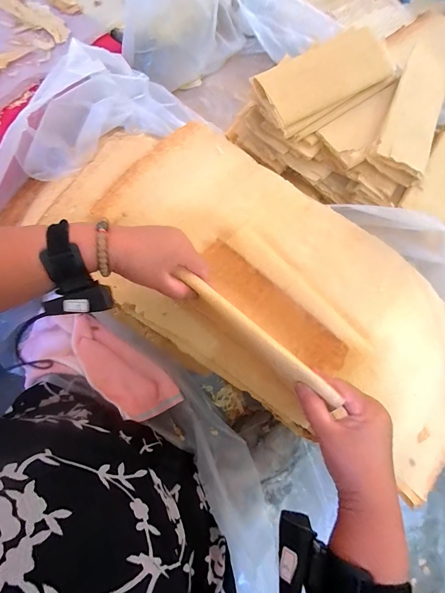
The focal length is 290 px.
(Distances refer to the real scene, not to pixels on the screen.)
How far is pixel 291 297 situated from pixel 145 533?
1.011 ft

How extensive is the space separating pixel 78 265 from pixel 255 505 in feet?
1.351

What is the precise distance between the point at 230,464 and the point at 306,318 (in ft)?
0.866

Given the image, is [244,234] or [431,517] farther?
[431,517]

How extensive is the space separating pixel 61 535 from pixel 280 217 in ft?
1.503

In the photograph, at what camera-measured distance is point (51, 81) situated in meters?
0.455

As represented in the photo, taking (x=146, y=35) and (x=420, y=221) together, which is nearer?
(x=420, y=221)

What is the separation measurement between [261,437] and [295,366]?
239mm

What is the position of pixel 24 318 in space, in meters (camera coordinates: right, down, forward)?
(-0.425, 0.047, 0.628)

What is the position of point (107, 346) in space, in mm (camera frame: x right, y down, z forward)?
(-197, 86, 501)

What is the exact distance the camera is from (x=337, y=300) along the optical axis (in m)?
0.434

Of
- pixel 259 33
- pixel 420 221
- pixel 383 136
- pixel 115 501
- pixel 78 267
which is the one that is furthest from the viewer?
pixel 259 33

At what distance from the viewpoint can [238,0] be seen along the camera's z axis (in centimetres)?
68.4

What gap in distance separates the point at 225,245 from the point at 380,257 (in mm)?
248

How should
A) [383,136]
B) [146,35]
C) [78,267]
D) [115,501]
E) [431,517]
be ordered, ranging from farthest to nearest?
[431,517]
[146,35]
[383,136]
[78,267]
[115,501]

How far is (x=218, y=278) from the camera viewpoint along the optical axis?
0.444 metres

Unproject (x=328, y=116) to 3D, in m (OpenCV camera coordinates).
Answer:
(0.192, -0.327, 0.531)

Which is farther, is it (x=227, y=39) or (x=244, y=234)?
(x=227, y=39)

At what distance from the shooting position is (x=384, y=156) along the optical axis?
51.3 centimetres

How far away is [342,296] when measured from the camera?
0.438m

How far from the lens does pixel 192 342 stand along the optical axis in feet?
1.419

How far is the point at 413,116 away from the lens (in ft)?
1.755

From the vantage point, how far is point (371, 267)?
1.498 ft
